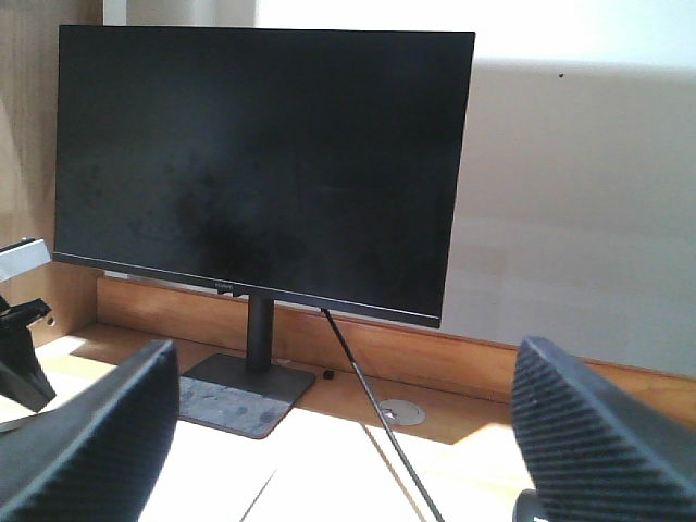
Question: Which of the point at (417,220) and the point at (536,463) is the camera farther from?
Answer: the point at (417,220)

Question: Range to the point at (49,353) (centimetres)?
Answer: 83.1 centimeters

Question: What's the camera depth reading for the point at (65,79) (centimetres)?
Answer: 72.1 centimeters

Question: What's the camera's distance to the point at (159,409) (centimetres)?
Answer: 10.8 centimeters

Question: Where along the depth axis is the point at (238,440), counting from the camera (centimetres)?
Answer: 64.0 centimeters

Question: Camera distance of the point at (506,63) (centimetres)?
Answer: 102.4 centimeters

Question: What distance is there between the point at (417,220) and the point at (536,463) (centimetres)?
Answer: 50.8 centimeters

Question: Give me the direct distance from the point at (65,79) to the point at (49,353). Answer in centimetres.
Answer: 40.8 centimeters

